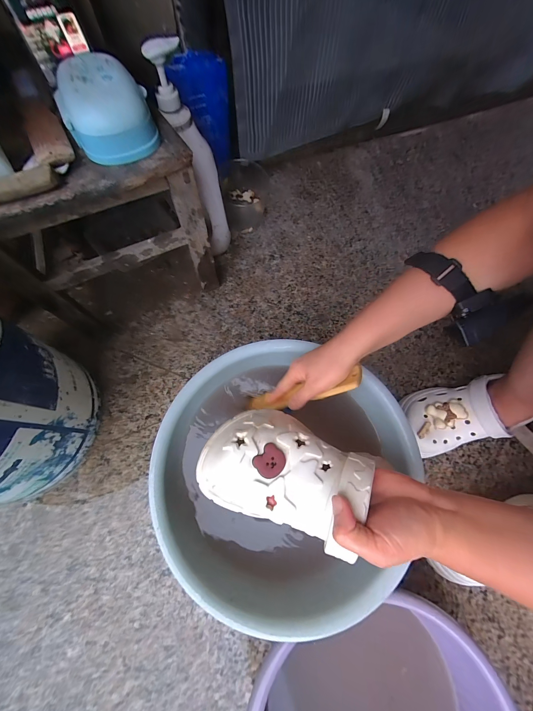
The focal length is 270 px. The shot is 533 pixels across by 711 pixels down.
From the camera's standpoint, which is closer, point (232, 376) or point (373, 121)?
point (232, 376)

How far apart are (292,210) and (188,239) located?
13.38 inches

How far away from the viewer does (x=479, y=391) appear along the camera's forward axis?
42.4 cm

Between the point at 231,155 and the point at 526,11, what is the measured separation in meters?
0.732

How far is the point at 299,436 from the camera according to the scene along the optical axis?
0.290m

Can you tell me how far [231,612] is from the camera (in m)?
0.289

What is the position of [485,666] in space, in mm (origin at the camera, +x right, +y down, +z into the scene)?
(243, 345, 295)

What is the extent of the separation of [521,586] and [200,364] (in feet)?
1.555

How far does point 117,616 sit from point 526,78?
1.560 meters

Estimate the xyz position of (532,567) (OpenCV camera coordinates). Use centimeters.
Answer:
(18.9, 15.1, 18.9)

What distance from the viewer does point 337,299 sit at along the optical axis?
577 mm

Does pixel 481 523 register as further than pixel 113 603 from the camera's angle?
No

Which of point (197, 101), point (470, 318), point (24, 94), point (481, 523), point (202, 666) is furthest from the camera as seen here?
point (197, 101)

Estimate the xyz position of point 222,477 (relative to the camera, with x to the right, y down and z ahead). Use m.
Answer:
(-0.043, 0.118, 0.258)

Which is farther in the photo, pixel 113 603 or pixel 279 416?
pixel 113 603

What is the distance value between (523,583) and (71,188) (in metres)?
0.546

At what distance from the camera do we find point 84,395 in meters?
0.436

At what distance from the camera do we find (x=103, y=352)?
20.40 inches

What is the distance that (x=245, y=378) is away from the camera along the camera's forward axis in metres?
0.425

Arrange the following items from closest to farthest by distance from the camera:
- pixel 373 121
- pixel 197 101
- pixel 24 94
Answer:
pixel 24 94, pixel 197 101, pixel 373 121

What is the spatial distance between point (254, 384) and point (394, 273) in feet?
1.381

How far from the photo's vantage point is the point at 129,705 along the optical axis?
0.351m

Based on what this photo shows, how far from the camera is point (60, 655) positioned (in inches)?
14.36
